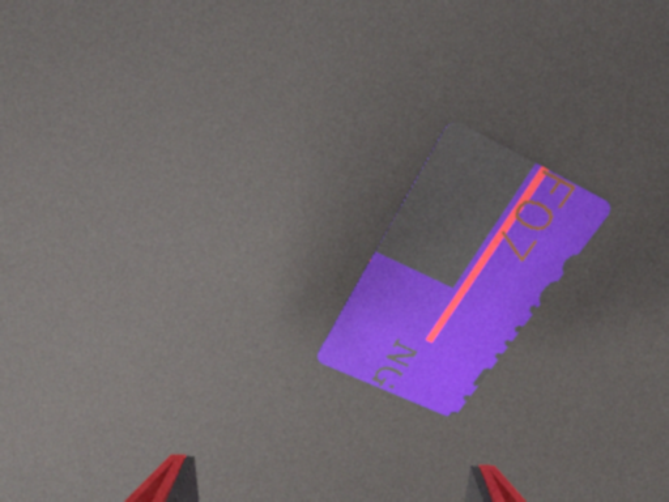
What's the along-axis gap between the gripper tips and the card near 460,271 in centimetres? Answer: 4.1 centimetres.
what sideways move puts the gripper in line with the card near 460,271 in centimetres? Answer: 3.8 centimetres to the right.
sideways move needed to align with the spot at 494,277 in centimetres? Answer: 4.9 centimetres to the right.
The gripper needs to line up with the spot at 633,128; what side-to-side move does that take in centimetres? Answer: 8.0 centimetres to the right.
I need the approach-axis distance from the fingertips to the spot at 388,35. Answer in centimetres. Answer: 4.0 centimetres.
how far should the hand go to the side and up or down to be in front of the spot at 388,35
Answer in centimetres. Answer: 1.4 centimetres to the right, 10.2 centimetres up.
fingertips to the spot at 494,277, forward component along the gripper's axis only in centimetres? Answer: 4.1 centimetres.
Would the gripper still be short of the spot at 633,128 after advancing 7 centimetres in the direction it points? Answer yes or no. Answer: No.
